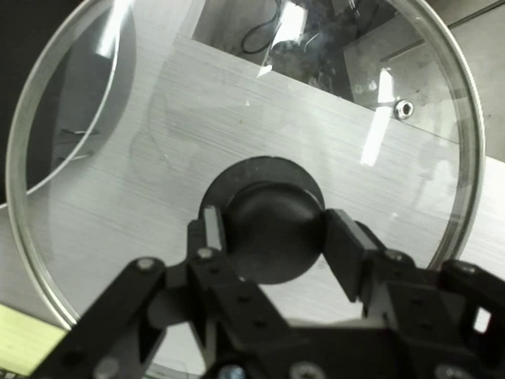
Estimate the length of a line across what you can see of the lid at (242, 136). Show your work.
Real size ≈ 24.1 cm
Edges: (7, 174), (477, 99)
Apparent size = sqrt((477 - 7)^2 + (174 - 99)^2) = 476 px
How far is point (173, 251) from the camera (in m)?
0.366
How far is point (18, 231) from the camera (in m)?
0.205
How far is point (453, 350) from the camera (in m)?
0.079
